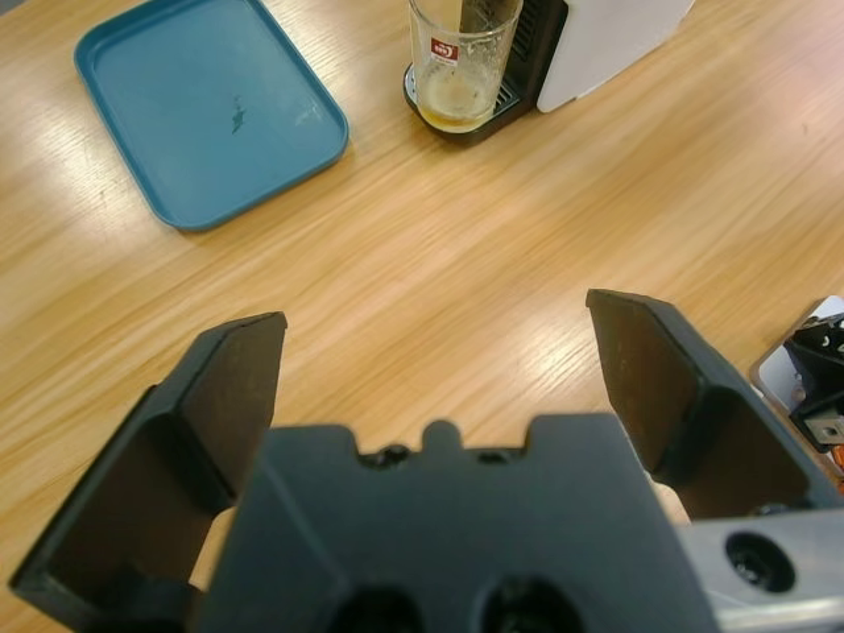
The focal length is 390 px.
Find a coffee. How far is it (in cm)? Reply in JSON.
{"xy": [458, 99], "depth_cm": 28.5}
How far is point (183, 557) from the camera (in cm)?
7.6
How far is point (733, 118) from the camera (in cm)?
36.3
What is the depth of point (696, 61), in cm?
37.5
